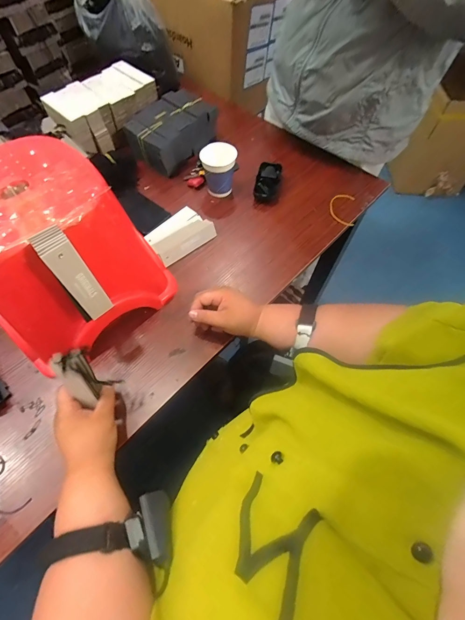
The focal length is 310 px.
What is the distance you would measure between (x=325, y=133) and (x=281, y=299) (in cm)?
77.9

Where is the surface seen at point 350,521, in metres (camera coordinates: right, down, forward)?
(0.075, 0.135, 0.195)

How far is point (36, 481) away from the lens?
416 mm

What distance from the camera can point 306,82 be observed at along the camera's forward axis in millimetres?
624

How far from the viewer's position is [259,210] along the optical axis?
0.68m

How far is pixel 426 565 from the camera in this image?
0.565 feet

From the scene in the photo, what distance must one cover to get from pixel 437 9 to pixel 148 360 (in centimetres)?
67.2

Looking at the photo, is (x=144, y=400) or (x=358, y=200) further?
(x=358, y=200)

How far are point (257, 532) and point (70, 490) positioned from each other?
0.24m

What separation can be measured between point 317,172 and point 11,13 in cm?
73.4

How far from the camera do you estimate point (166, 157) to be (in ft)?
2.17

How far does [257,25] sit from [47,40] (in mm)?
521

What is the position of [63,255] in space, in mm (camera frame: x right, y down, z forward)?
(-176, -57, 320)

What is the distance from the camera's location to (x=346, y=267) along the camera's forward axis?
1.62 m

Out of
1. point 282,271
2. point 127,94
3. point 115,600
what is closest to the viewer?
point 115,600

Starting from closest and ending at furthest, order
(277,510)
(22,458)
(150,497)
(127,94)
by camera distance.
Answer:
(277,510), (150,497), (22,458), (127,94)

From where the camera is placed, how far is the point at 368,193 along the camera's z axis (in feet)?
2.35

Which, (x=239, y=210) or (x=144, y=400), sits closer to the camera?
(x=144, y=400)

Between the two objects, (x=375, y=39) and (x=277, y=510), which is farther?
(x=375, y=39)

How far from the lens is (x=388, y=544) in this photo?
183mm

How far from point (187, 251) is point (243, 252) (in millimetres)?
110

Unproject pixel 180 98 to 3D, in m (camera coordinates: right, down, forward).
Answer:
(-0.128, -0.519, 0.754)

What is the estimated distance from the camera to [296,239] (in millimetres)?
635
